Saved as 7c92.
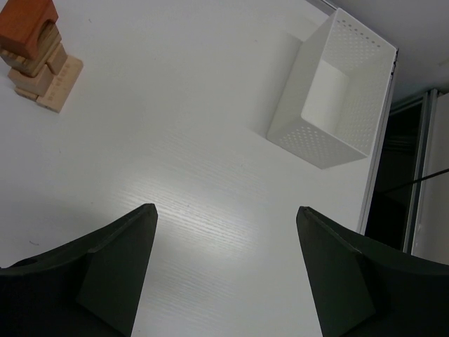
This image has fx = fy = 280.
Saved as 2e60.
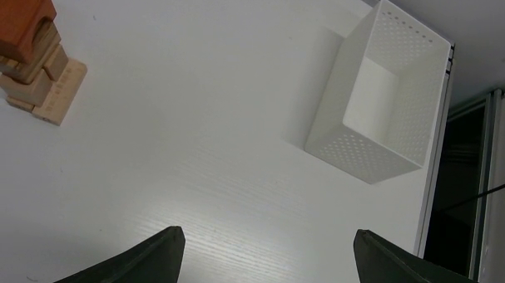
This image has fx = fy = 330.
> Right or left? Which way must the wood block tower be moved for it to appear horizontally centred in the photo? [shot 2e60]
right
